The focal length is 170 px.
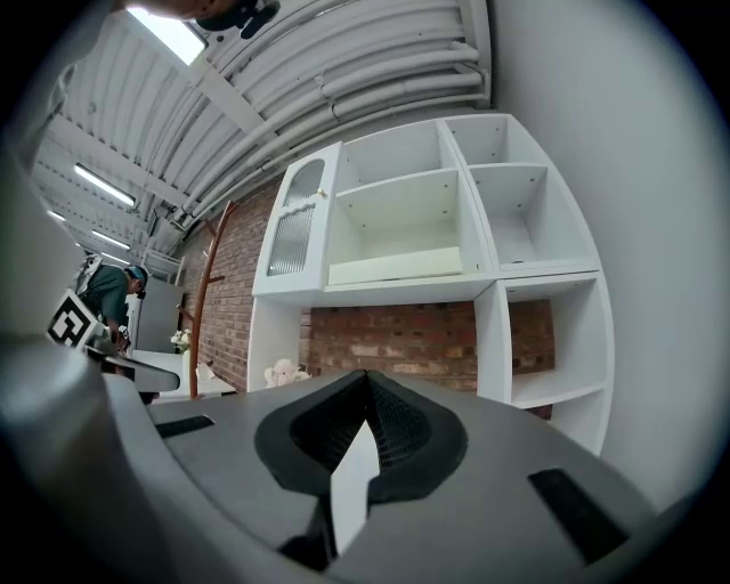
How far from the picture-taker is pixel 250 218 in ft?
4.614

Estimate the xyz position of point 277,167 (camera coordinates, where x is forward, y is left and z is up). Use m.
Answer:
(1.433, 0.911, 1.229)

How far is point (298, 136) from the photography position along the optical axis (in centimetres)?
105.8

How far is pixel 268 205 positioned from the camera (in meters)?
1.323

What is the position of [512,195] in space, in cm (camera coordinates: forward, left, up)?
(43.9, -49.4, 31.2)

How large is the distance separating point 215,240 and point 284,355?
62.6 cm

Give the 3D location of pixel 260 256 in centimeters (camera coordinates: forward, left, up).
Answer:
(58.9, 40.4, 11.9)

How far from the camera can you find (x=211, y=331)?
121.7 centimetres

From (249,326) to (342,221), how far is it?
3.103 feet

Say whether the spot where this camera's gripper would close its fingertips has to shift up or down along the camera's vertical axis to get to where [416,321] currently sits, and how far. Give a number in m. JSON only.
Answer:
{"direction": "down", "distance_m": 0.078}

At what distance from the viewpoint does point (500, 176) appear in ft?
1.255

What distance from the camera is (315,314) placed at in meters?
0.824

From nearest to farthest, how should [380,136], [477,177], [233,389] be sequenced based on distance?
[477,177] < [380,136] < [233,389]

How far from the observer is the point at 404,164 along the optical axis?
27.05 inches

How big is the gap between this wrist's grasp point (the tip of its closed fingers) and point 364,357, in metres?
0.628

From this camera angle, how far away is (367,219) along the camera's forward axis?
25.74 inches

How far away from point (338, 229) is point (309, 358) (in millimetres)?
607

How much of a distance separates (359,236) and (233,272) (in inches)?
49.18

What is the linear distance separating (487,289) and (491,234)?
0.427 feet

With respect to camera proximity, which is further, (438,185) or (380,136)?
(380,136)

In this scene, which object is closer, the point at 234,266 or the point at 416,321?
the point at 416,321

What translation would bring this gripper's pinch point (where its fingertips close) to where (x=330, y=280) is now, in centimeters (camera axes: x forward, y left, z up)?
(34.9, 9.2, 7.3)

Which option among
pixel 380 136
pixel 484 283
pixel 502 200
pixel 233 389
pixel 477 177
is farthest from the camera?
pixel 233 389

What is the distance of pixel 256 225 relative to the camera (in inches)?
51.72

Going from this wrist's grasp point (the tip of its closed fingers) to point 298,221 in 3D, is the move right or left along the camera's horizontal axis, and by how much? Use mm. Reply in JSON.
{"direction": "left", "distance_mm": 234}

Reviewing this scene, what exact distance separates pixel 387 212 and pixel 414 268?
335 millimetres

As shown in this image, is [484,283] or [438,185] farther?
[438,185]
